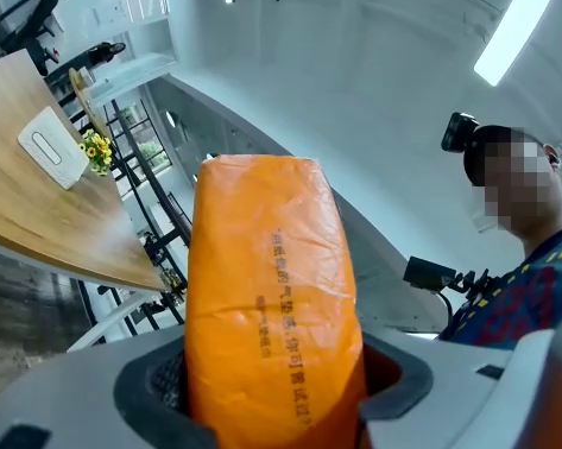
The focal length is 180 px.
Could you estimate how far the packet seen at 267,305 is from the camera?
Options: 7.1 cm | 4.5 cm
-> 7.1 cm
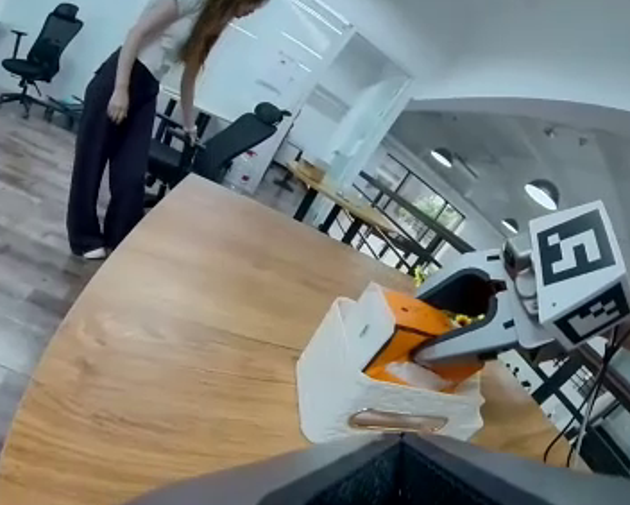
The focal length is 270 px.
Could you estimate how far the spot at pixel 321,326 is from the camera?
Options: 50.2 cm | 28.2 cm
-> 28.2 cm
